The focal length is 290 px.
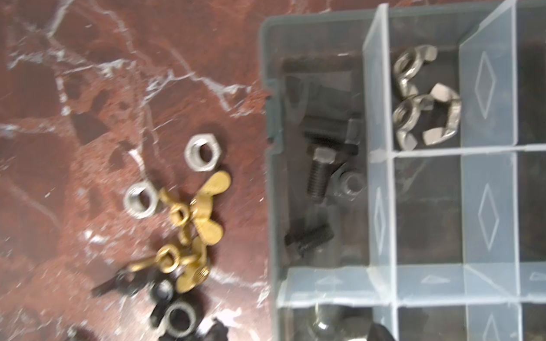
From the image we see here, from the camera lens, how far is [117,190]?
0.232 metres

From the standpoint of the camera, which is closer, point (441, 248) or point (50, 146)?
point (441, 248)

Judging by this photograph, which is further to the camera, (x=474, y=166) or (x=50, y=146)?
(x=50, y=146)

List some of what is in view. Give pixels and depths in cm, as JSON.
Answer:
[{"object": "containers", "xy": [276, 199], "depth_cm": 17.4}]

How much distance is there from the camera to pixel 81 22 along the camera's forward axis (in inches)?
9.24

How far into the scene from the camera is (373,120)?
0.179 m

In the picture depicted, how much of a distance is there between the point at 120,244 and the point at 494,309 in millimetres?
255

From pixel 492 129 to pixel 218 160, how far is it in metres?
0.175

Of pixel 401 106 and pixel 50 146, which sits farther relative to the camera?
pixel 50 146

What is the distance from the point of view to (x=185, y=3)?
223mm

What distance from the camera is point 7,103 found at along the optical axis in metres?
0.243

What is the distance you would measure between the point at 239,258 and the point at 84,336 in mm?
134

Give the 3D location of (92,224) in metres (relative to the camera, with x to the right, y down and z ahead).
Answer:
(-0.136, 0.038, 0.235)

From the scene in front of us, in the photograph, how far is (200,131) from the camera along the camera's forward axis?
0.223 m

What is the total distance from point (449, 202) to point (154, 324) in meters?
0.221

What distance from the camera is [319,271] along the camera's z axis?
0.201 m

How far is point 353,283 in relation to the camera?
6.87 inches

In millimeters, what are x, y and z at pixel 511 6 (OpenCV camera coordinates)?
(122, -78, 141)
